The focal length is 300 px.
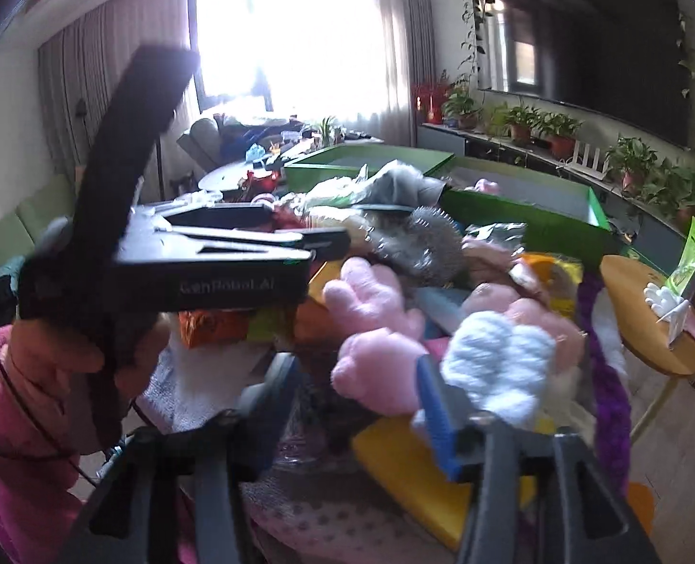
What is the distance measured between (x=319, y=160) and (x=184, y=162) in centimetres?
217.4

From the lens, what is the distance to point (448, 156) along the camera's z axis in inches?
20.77

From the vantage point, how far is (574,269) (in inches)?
8.71

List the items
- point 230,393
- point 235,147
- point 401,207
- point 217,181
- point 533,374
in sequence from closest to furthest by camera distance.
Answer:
point 533,374
point 230,393
point 401,207
point 217,181
point 235,147

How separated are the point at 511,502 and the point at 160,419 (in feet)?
0.858

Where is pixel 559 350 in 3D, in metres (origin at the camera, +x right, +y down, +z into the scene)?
(0.130, 0.042, 0.143)

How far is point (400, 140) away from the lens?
263.2cm

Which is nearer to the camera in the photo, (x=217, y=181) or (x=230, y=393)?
(x=230, y=393)

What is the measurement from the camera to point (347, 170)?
44.2 centimetres

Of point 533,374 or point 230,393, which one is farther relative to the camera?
point 230,393

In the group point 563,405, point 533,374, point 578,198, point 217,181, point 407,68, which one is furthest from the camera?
point 407,68

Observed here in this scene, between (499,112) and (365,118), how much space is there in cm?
142.2

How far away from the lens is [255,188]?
2.805ft

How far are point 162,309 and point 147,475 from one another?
0.054 meters

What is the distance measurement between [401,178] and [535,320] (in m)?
0.232

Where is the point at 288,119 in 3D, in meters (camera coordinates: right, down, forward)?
(-0.394, -1.064, 1.688)

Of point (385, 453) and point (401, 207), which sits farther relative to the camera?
point (401, 207)

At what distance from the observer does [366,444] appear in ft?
0.461

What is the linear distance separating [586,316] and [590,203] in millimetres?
266

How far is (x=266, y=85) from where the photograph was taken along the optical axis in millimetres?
2162

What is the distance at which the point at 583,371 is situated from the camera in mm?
188

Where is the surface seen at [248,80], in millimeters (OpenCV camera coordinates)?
(-913, -1819, 2089)

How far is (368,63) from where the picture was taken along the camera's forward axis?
2202mm
